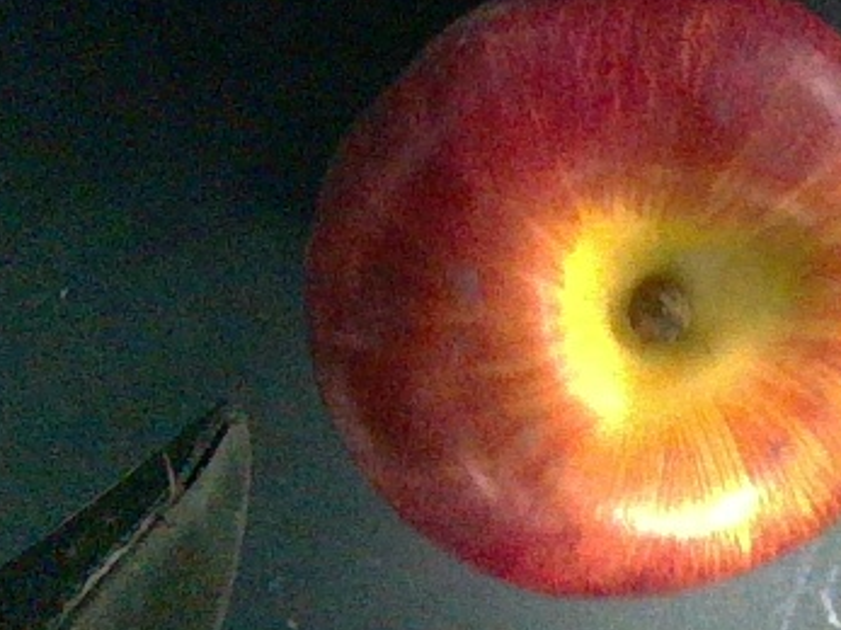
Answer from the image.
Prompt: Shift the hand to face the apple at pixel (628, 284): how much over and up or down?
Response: left by 0.1 centimeters, up by 1.3 centimeters

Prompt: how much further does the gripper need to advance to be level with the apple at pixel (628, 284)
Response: approx. 1.0 centimeters

